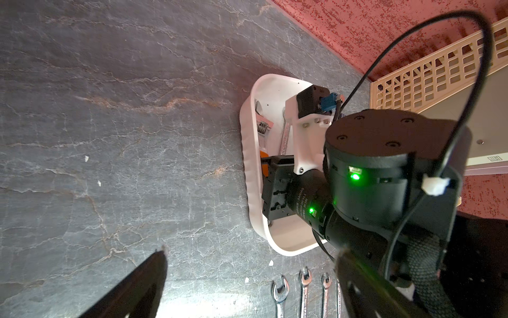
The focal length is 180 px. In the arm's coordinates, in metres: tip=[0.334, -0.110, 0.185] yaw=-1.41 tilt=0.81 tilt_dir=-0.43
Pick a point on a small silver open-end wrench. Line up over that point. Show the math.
Small silver open-end wrench: at (305, 276)
Where the gripper would land: (187, 218)
Error right in the image ≈ 0.218 m
Error up in the image ≈ -0.112 m
Image right, in the arm's axes = (cos(yaw), sin(yaw)) = (cos(-1.41), sin(-1.41)) = (0.160, -0.987)
Image up, in the arm's axes = (-sin(yaw), cos(yaw)) = (0.987, 0.160)
Move = error right · image right + error up · image up = 0.218 · (0.160, -0.987) + (-0.112) · (0.987, 0.160) = (-0.076, -0.233) m
New position = tip + move = (0.334, -0.110) + (-0.076, -0.233) = (0.258, -0.343) m
Distance to move = √((-0.076)² + (-0.233)²) = 0.245 m
Lined up before moving (within 0.02 m)? 0.245 ≥ 0.02, so no
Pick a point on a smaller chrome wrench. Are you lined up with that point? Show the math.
Smaller chrome wrench: at (325, 278)
Where the gripper would land: (187, 218)
Error right in the image ≈ 0.271 m
Error up in the image ≈ -0.128 m
Image right, in the arm's axes = (cos(yaw), sin(yaw)) = (cos(-1.41), sin(-1.41)) = (0.160, -0.987)
Image up, in the arm's axes = (-sin(yaw), cos(yaw)) = (0.987, 0.160)
Move = error right · image right + error up · image up = 0.271 · (0.160, -0.987) + (-0.128) · (0.987, 0.160) = (-0.083, -0.288) m
New position = tip + move = (0.334, -0.110) + (-0.083, -0.288) = (0.251, -0.398) m
Distance to move = √((-0.083)² + (-0.288)²) = 0.300 m
Lined up (within 0.02 m)? 0.300 ≥ 0.02, so no
